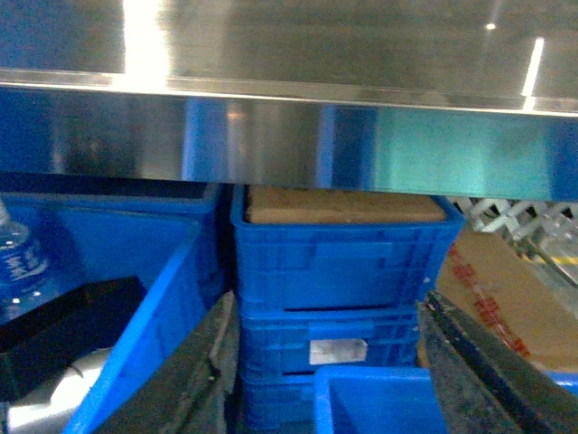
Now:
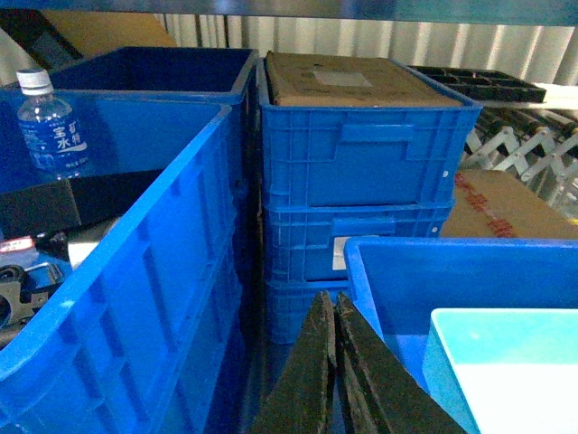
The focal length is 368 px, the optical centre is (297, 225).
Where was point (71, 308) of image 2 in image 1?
out of view
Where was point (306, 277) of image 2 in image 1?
[282, 371]
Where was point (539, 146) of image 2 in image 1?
[531, 208]
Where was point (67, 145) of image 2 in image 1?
[22, 272]
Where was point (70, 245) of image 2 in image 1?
[12, 408]
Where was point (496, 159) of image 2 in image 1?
[487, 219]
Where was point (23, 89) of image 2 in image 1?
out of view
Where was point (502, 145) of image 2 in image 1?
[493, 206]
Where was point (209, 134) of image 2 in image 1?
[169, 282]
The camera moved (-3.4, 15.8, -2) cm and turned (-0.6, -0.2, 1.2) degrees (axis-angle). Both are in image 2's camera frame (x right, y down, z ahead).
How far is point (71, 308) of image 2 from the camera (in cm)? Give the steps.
In image 1: out of view, so can't triangulate
Estimated depth ≈ 17.7 cm
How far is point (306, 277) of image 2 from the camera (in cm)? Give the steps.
In image 1: (282, 371)
Lens distortion: small
Without the rotation = (282, 371) rotated by (0.6, 0.2, -1.2) degrees = (286, 367)
Disparity in y = 367 - 277 = 90 px
Pixels from centre = 367 - 225 = 142 px
Depth = (focal length * move down - pixels from centre * move ahead) / disparity = (368 * 15.8 - 142 * (-2)) / 90 = (5814.4 - (-284)) / 90 = 6098.4 / 90 = 67.8 cm
